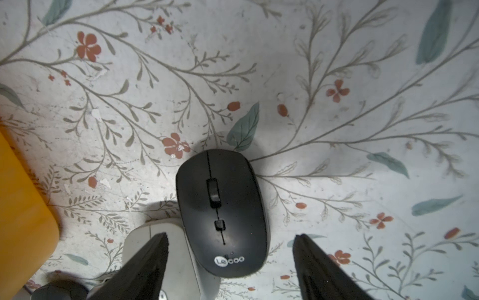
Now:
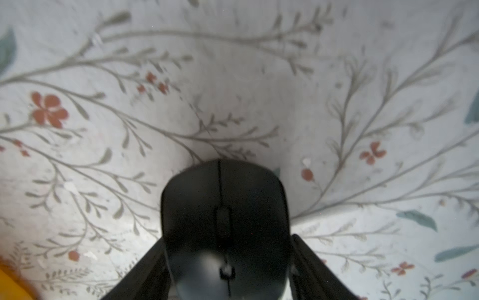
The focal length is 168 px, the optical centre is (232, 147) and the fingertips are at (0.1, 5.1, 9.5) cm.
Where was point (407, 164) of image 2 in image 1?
[370, 103]
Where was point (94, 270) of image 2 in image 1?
[107, 199]
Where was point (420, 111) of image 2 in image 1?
[374, 51]
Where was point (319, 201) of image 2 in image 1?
[295, 138]
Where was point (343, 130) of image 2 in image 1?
[310, 68]
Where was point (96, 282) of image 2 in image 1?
[107, 212]
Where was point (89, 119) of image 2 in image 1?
[115, 54]
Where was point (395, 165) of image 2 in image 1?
[359, 104]
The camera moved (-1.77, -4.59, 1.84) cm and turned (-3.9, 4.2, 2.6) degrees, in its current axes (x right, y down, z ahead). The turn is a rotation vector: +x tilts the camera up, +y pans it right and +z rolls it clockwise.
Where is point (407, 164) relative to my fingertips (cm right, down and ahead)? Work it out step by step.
In image 1: (370, 103)
Lens distortion: small
Without the rotation = (370, 103) rotated by (3.9, -4.2, -2.6) degrees = (351, 88)
Disparity in y = 88 - 164 = -76 px
Pixels from centre = 88 - 147 = -59 px
Depth = (focal length * move down - pixels from centre * move ahead) / disparity = (168 * (-4.59) - (-59) * 1.84) / (-76) = (-771.12 - (-108.56)) / (-76) = -662.56 / (-76) = 8.7 cm
Right of the camera = (x - centre x) * depth / focal length = (407 - 232) * 8.7 / 168 = 9.1 cm
Down from the camera = (y - centre y) * depth / focal length = (164 - 147) * 8.7 / 168 = 0.9 cm
From the fingertips = (right, down, depth) - fingertips = (9.1, 0.9, 8.7) - (0.1, 5.1, 9.5) = (9.0, -4.2, -0.8) cm
Between the fingers? no
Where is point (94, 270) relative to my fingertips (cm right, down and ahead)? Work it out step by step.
In image 1: (107, 199)
Lens distortion: small
Without the rotation = (107, 199) rotated by (3.9, -4.2, -2.6) degrees = (92, 195)
Disparity in y = 195 - 270 = -75 px
Pixels from centre = 195 - 147 = 48 px
Depth = (focal length * move down - pixels from centre * move ahead) / disparity = (168 * (-4.59) - 48 * 1.84) / (-75) = (-771.12 - 88.32) / (-75) = -859.44 / (-75) = 11.5 cm
Right of the camera: about -9.4 cm
Down from the camera: about 7.9 cm
From the fingertips = (right, down, depth) - fingertips = (-9.4, 7.9, 11.5) - (0.1, 5.1, 9.5) = (-9.5, 2.8, 2.0) cm
Between the fingers? no
